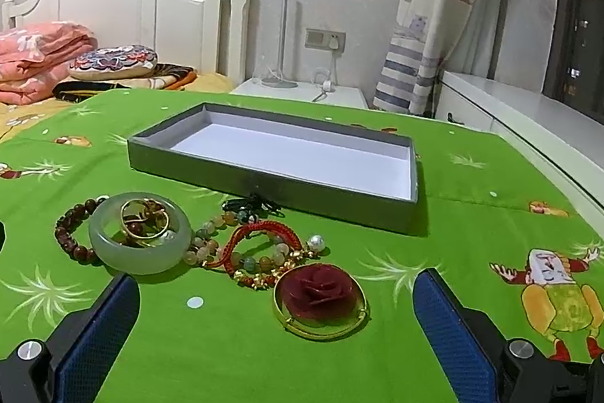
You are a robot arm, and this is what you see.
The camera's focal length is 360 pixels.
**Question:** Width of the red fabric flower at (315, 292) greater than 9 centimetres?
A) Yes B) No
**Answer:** B

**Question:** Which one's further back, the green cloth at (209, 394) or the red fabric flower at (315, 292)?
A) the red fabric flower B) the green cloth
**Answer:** A

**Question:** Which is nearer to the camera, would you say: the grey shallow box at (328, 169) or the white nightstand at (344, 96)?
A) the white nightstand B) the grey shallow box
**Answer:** B

